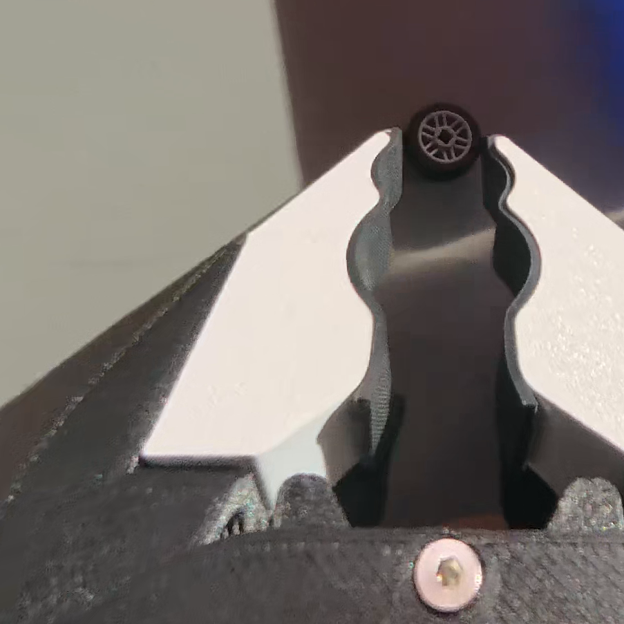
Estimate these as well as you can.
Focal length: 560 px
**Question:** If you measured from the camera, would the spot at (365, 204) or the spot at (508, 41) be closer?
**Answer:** the spot at (365, 204)

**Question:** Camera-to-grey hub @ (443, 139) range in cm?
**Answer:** 14.2 centimeters

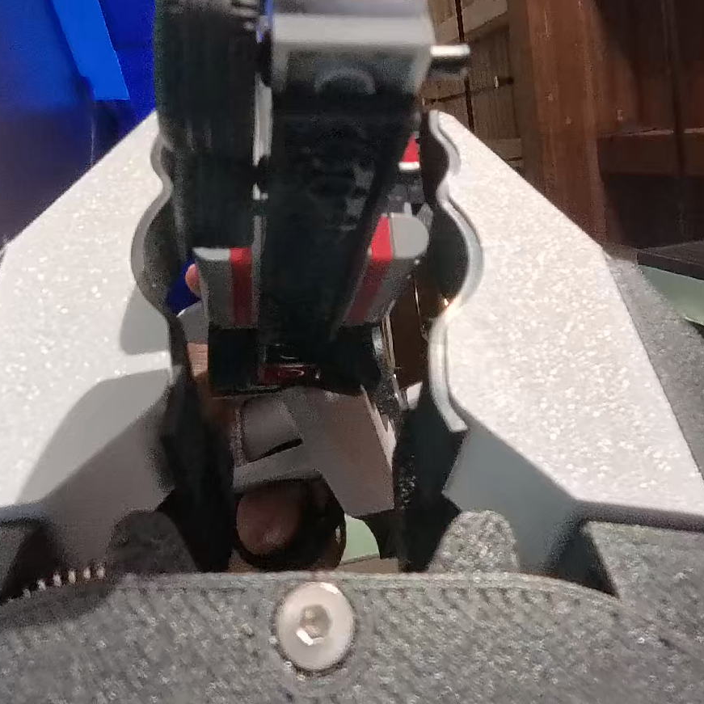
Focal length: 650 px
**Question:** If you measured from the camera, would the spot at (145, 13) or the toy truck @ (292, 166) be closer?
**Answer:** the toy truck @ (292, 166)

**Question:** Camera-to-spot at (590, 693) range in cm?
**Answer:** 5.6 centimeters

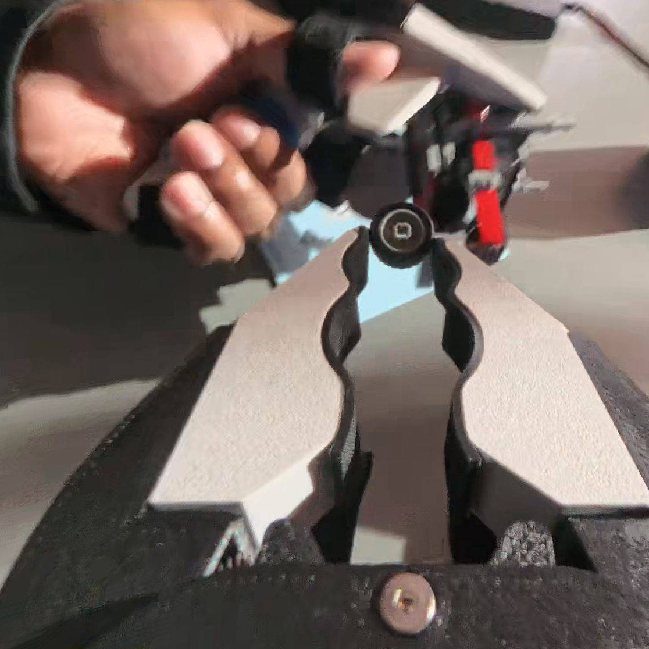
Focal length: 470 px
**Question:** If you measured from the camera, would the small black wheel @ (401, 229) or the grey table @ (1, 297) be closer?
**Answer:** the small black wheel

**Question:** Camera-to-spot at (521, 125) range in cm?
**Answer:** 17.6 centimeters

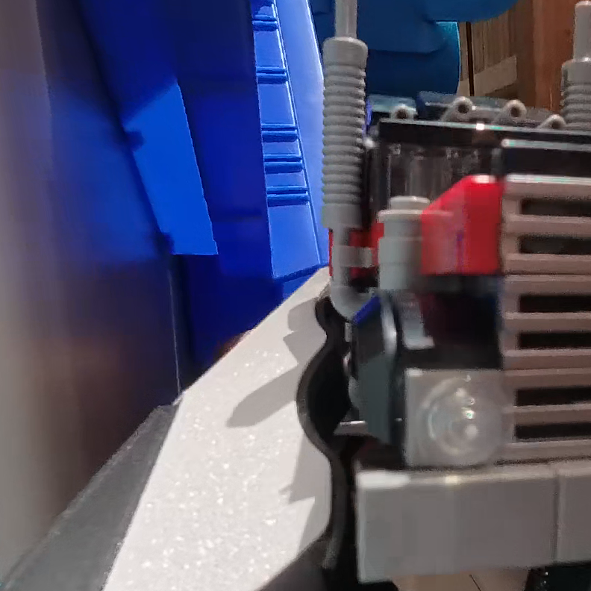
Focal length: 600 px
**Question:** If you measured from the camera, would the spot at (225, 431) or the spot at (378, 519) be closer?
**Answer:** the spot at (378, 519)

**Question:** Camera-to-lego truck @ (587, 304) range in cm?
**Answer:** 5.3 centimeters

